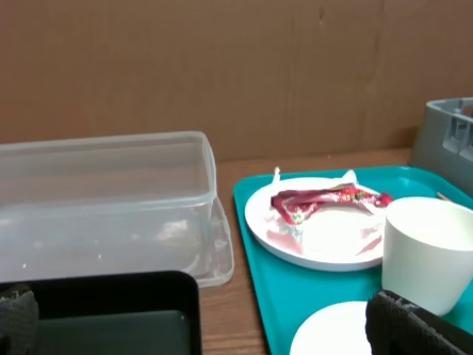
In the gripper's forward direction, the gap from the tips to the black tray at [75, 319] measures 16.0 centimetres.
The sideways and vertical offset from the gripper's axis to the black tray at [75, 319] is 11.9 centimetres to the left and 18.4 centimetres down.
